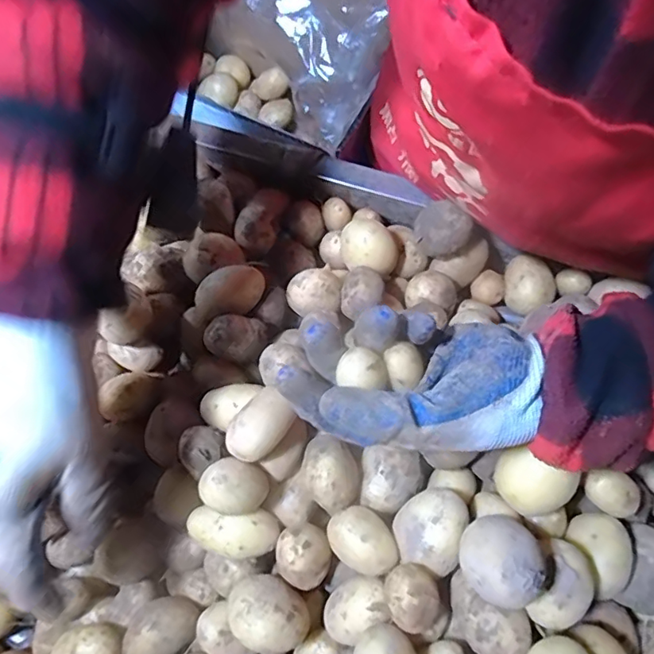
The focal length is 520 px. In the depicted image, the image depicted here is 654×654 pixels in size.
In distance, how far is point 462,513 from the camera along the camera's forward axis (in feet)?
1.097

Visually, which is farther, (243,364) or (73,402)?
(243,364)

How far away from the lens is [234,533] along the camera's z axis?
0.357 meters

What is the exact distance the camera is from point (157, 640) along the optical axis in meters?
0.363

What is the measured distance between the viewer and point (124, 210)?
29.7 centimetres

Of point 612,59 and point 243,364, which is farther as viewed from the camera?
point 243,364

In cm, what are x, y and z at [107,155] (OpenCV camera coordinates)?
(-11.7, -9.2, 28.4)

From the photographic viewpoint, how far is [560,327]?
286 mm

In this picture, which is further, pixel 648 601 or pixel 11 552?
pixel 648 601

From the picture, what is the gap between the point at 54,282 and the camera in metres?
0.260

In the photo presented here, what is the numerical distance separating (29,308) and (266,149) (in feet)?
1.026

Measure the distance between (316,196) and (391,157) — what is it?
0.078m

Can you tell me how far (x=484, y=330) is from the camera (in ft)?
1.018

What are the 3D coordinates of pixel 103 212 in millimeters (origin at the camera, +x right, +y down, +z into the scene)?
(-118, -61, 281)

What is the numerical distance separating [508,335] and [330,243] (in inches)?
8.93

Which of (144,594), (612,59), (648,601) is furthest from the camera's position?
(144,594)

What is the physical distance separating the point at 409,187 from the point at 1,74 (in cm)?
32.1

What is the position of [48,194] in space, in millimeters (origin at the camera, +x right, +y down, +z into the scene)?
(-135, -64, 259)

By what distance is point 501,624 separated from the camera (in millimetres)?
306

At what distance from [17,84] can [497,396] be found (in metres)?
0.285

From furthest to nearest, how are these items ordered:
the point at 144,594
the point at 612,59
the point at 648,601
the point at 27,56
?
the point at 144,594 → the point at 648,601 → the point at 27,56 → the point at 612,59

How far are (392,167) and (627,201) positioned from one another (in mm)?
278

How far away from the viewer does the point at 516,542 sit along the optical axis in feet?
0.969
